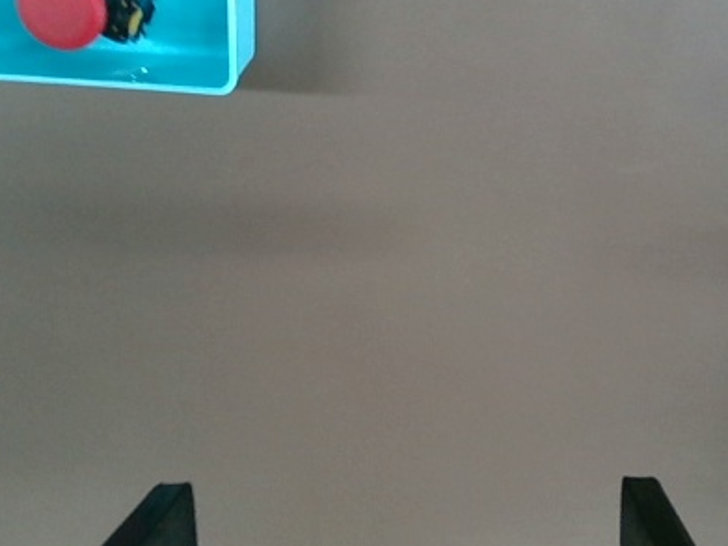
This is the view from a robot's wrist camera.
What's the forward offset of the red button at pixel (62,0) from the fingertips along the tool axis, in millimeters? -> 170 millimeters.
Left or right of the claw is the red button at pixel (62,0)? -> Left.
